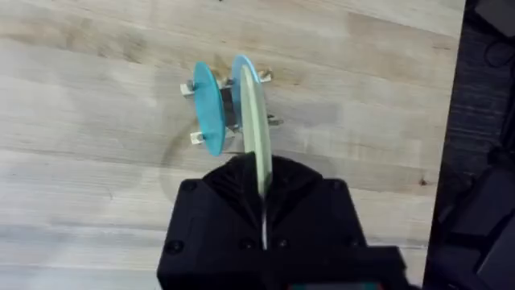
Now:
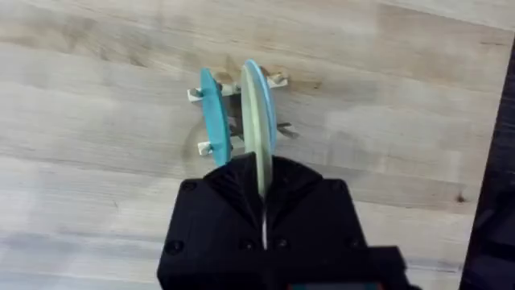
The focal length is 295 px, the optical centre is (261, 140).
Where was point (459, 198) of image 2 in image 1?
[421, 182]
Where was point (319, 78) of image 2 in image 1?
[298, 75]
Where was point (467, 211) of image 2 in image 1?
[429, 193]
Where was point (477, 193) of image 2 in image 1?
[436, 177]
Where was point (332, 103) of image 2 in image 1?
[310, 98]
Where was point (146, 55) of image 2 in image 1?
[140, 52]
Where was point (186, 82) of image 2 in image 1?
[177, 77]
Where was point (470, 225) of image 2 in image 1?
[432, 206]
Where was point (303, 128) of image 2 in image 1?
[285, 120]
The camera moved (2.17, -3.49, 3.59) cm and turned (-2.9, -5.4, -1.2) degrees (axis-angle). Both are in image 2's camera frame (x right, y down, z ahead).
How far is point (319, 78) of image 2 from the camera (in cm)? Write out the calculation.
In image 1: (298, 75)
Lens distortion: small
Without the rotation = (298, 75) rotated by (2.9, 5.4, 1.2) degrees = (329, 59)
Parallax in y = 59 - 78 = -19 px
Pixels from centre = 59 - 140 = -81 px
Depth = (focal length × move down - pixels from centre × move ahead) / parallax = (295 × (-3.49) - (-81) × 3.59) / (-19) = (-1029.55 - (-290.79)) / (-19) = -738.76 / (-19) = 38.9 cm
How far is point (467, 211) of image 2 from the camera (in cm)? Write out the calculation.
In image 1: (429, 193)
Lens distortion: small
Without the rotation = (429, 193) rotated by (2.9, 5.4, 1.2) degrees = (465, 184)
Parallax in y = 184 - 211 = -27 px
Pixels from centre = 184 - 140 = 44 px
Depth = (focal length × move down - pixels from centre × move ahead) / parallax = (295 × (-3.49) - 44 × 3.59) / (-27) = (-1029.55 - 157.96) / (-27) = -1187.51 / (-27) = 44.0 cm
